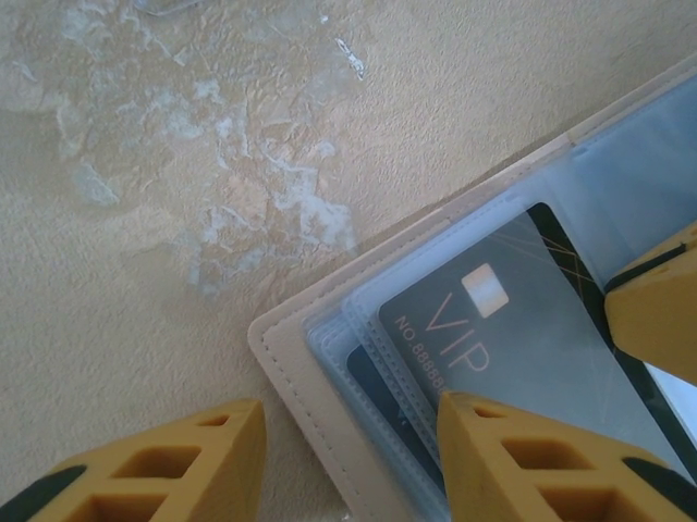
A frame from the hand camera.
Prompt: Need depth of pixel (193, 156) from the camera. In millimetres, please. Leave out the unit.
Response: 102

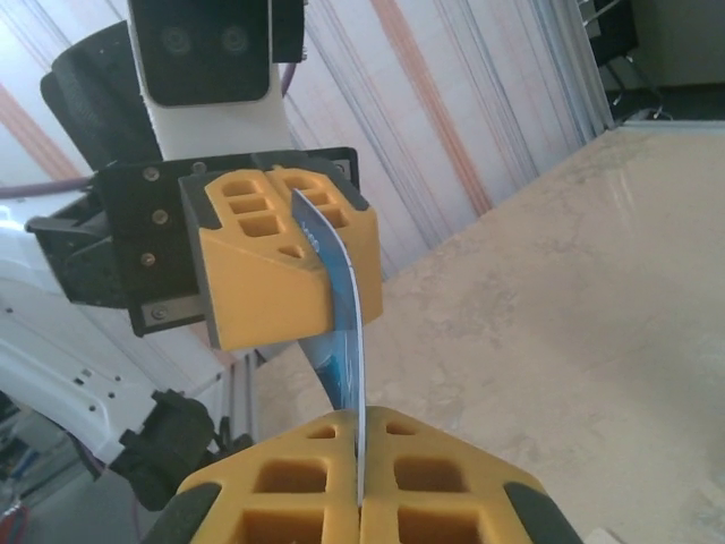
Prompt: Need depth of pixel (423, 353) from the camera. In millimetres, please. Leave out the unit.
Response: 530

